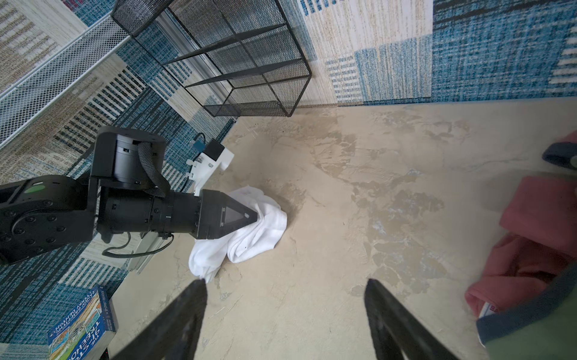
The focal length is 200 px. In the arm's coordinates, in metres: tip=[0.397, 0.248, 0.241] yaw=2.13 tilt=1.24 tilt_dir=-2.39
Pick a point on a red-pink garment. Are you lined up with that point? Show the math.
Red-pink garment: pixel (526, 263)
Where the gripper would land, going straight down: (373, 337)
Offset right in the image ≈ 0.163 m
Offset up in the image ≈ 0.046 m
Image right, in the arm's axes = (cos(yaw), sin(yaw)) = (cos(2.13), sin(2.13)) = (-0.531, 0.848)
Image up, in the arm's axes = (-sin(yaw), cos(yaw)) = (-0.848, -0.531)
Move = offset right · image right + offset up · image up = 0.163 · (-0.531, 0.848) + 0.046 · (-0.848, -0.531) = (-0.126, 0.114) m
Goal = tip + move = (0.397, 0.248) + (-0.126, 0.114) = (0.271, 0.362) m
Distance to move = √((-0.126)² + 0.114²) = 0.170 m
Lined up (within 0.02 m)? 0.170 ≥ 0.02, so no
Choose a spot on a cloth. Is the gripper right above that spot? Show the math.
Cloth: pixel (257, 238)
Where the gripper would land, going straight down: (373, 337)
Offset right in the image ≈ -0.160 m
Offset up in the image ≈ 0.145 m
Image right, in the arm's axes = (cos(yaw), sin(yaw)) = (cos(2.13), sin(2.13)) = (-0.531, 0.848)
Image up, in the arm's axes = (-sin(yaw), cos(yaw)) = (-0.848, -0.531)
Move = offset right · image right + offset up · image up = -0.160 · (-0.531, 0.848) + 0.145 · (-0.848, -0.531) = (-0.038, -0.213) m
Goal = tip + move = (0.397, 0.248) + (-0.038, -0.213) = (0.359, 0.035) m
Distance to move = √((-0.038)² + (-0.213)²) = 0.216 m
Lined up (within 0.02 m)? 0.216 ≥ 0.02, so no
